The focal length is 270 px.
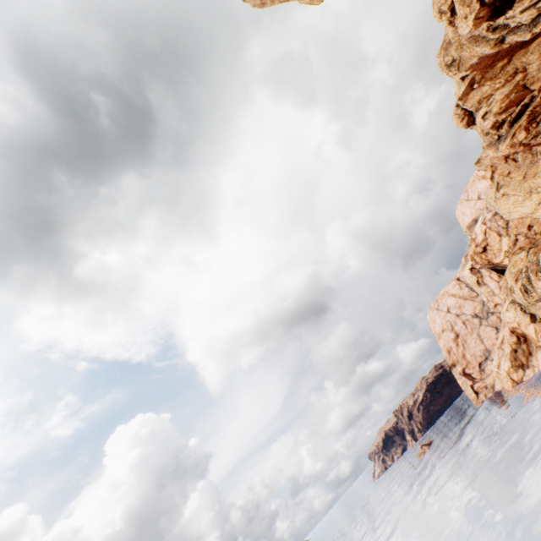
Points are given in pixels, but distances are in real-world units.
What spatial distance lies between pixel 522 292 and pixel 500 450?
2633 cm

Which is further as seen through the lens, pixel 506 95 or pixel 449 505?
pixel 449 505

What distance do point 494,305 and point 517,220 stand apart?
23.9 m

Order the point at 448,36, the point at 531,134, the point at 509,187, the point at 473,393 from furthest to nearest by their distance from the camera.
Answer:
the point at 473,393
the point at 509,187
the point at 531,134
the point at 448,36

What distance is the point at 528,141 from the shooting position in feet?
122

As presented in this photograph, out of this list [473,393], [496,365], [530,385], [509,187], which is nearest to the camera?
[509,187]

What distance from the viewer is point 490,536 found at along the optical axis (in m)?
27.2

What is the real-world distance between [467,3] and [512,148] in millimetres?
26207

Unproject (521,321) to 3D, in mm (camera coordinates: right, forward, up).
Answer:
(54580, 58906, -11137)

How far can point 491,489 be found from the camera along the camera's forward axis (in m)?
34.1

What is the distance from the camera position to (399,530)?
52688 mm

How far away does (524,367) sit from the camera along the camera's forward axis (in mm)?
57594

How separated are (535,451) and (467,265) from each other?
2319 inches

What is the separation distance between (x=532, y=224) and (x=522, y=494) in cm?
4652

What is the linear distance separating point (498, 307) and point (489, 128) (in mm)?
51533

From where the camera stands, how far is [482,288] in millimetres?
72938

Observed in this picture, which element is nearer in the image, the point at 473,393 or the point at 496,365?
the point at 496,365

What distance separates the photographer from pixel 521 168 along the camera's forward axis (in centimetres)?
4294

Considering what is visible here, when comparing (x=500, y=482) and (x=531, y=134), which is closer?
(x=500, y=482)

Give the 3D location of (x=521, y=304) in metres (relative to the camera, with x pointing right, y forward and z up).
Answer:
(46.59, 50.28, -6.36)

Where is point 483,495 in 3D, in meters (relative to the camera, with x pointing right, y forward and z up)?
(27.34, 34.78, -28.97)

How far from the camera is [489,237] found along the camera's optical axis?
2552 inches

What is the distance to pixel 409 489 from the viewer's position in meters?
70.6
